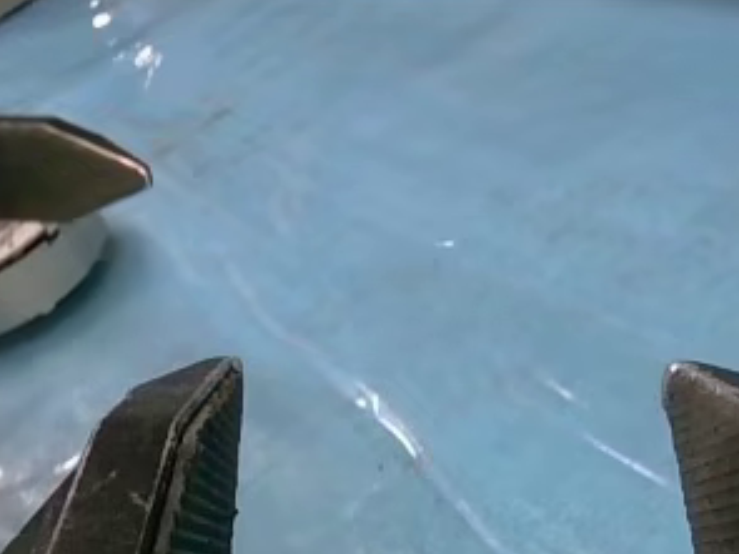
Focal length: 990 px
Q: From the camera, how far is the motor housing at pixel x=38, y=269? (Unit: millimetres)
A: 387 mm
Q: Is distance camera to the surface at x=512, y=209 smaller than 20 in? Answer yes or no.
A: yes
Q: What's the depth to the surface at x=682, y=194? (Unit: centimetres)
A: 33.6 cm
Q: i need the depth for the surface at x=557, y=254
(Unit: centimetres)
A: 33.1 cm
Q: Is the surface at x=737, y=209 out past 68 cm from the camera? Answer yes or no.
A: no
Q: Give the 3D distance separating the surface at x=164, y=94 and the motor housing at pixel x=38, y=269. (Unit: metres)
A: 0.210 m
